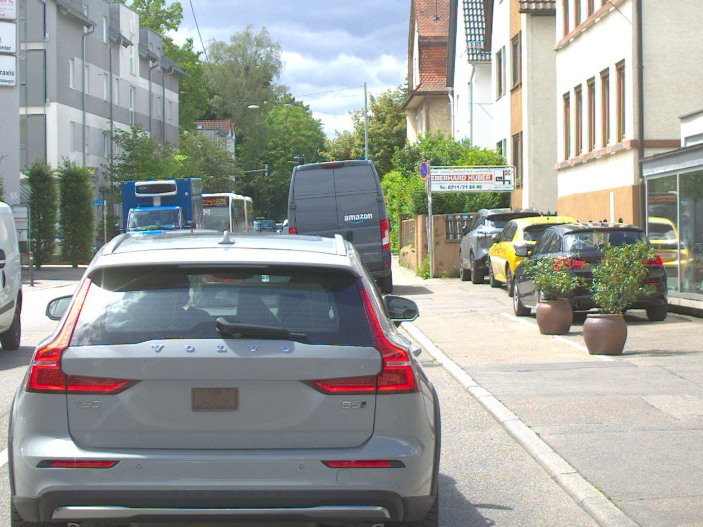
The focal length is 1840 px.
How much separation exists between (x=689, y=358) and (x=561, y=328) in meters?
4.36

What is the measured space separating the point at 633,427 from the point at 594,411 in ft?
4.31

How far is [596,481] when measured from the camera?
10940 millimetres

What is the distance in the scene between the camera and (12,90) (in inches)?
2342

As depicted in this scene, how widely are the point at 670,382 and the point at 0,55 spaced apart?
4458 cm

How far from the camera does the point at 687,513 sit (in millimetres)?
9678

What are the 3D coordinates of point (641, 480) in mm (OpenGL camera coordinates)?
(1717, -1275, -10931)

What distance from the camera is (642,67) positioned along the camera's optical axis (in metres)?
35.2

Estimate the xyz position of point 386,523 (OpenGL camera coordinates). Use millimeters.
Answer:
(134, -1006, -7152)

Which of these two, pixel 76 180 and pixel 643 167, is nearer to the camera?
pixel 643 167

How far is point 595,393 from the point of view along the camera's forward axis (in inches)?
646

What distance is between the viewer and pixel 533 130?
53.3m

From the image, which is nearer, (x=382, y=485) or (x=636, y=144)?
(x=382, y=485)

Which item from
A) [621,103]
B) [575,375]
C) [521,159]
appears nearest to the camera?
[575,375]

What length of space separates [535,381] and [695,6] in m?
18.3

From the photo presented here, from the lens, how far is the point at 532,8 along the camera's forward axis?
53191mm

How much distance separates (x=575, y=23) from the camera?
44.2 meters

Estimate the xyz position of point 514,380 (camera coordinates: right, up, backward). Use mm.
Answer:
(1585, -1131, -17916)

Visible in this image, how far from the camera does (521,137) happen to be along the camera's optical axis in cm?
5631

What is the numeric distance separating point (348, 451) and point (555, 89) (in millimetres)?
44026

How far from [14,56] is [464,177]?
16936 mm

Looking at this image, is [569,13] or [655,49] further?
[569,13]

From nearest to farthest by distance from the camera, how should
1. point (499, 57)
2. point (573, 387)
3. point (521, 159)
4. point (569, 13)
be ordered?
point (573, 387) → point (569, 13) → point (521, 159) → point (499, 57)
